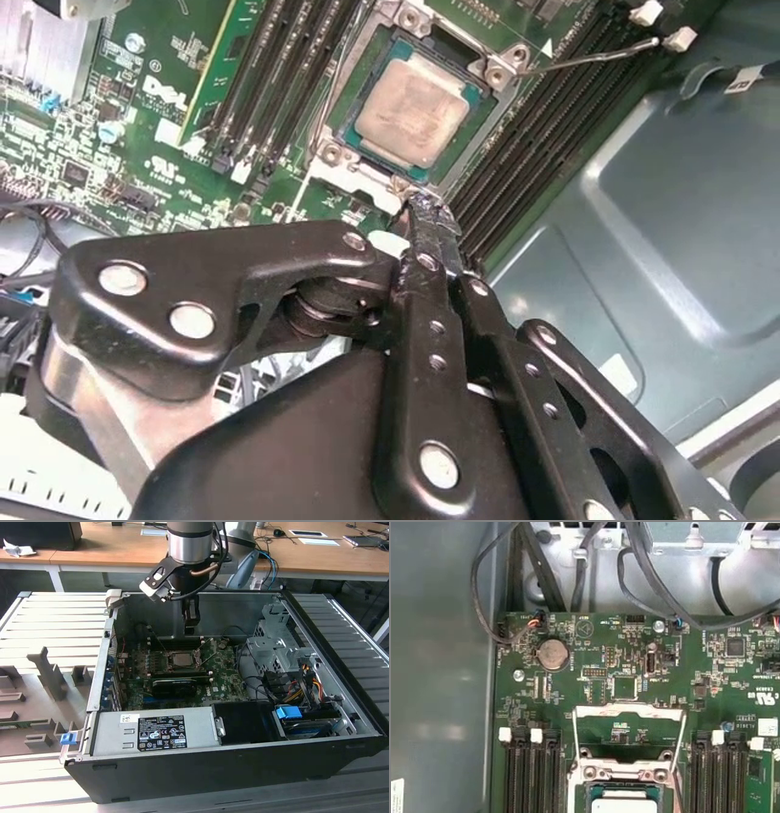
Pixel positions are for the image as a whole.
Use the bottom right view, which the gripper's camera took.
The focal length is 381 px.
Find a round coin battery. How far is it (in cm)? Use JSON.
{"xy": [550, 653], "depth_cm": 25.4}
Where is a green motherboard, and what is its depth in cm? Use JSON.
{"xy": [617, 656], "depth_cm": 25.8}
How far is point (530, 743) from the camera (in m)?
0.25
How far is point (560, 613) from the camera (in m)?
0.26
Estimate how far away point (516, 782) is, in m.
0.26
